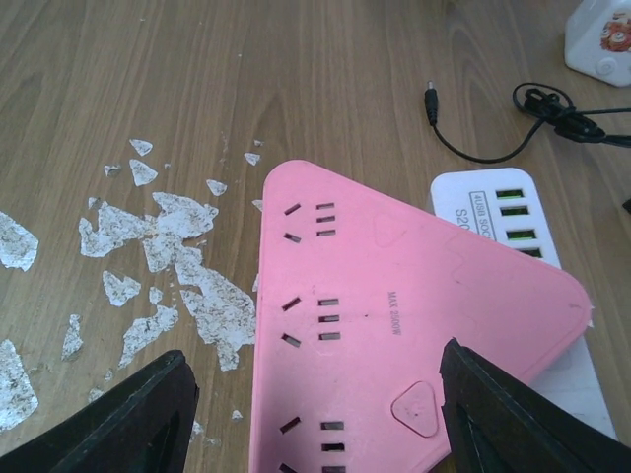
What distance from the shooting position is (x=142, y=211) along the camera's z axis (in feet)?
0.62

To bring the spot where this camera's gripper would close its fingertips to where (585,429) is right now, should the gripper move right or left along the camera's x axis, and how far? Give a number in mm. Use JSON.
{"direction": "right", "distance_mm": 39}

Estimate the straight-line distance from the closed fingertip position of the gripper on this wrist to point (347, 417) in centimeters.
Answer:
3.9

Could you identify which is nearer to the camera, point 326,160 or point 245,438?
point 245,438

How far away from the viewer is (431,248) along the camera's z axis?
144 millimetres

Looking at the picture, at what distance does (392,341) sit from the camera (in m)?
0.13

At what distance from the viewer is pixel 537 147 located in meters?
0.26

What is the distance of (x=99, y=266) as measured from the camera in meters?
0.17

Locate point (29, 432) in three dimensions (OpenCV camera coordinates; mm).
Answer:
(-106, 71, 141)

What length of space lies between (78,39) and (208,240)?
158 mm

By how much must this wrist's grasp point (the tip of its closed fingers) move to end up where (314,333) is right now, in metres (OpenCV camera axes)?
(-0.002, 0.001, 0.043)

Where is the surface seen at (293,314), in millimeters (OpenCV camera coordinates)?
(-9, 29, 144)

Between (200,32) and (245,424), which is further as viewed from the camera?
(200,32)

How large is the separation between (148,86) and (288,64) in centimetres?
8.9

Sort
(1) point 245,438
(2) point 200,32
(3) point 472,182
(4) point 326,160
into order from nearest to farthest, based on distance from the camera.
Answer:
(1) point 245,438
(3) point 472,182
(4) point 326,160
(2) point 200,32

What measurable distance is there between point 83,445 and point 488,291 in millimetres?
122

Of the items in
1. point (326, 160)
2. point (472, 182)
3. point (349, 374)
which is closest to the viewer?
point (349, 374)

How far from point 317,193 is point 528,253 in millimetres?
98

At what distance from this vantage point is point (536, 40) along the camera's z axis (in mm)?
319

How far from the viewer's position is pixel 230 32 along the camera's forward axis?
25.7cm

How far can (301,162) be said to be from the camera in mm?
175

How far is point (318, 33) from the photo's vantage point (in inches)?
10.76

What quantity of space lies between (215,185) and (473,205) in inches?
5.08

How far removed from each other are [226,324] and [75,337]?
0.06 metres

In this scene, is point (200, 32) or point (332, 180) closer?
point (332, 180)

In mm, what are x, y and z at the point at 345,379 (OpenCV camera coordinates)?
(10, 48, 130)

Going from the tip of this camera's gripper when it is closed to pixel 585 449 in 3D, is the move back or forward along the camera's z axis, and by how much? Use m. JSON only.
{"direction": "back", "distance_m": 0.045}
